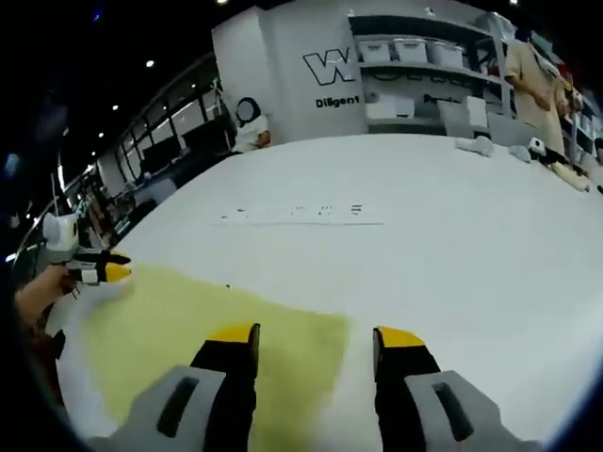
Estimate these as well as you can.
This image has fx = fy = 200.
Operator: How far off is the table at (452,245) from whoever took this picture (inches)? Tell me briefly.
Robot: The table at (452,245) lies at roughly 6.9 inches from the camera.
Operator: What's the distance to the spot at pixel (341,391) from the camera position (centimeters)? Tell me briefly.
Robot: The spot at pixel (341,391) lies at roughly 10.0 centimeters from the camera.
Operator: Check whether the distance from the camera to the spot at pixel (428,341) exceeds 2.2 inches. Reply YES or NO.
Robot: YES
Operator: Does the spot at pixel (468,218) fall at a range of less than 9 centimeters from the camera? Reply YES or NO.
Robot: NO
